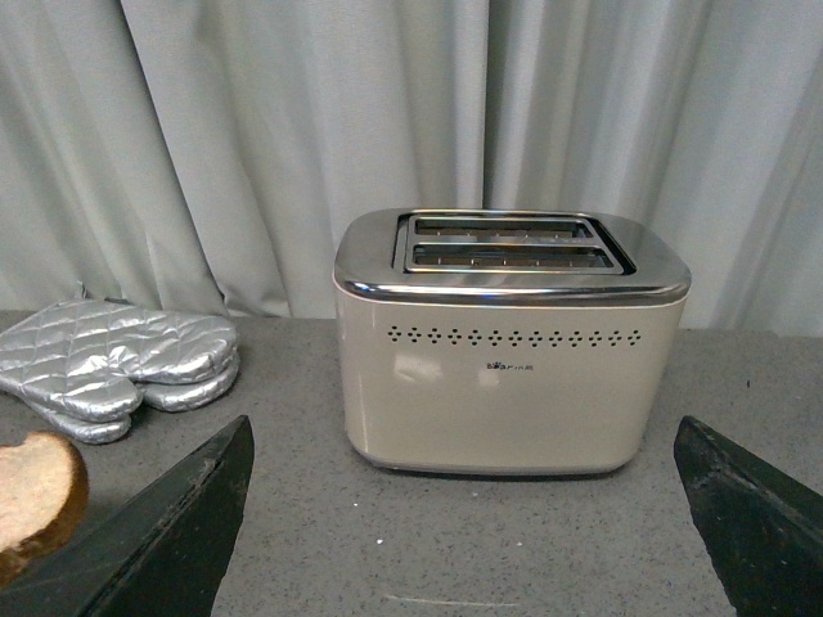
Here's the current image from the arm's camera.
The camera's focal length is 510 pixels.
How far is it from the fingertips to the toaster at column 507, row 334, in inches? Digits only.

9.8

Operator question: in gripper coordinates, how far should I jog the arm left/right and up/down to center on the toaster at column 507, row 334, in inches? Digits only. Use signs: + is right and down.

(2.2, 4.5)

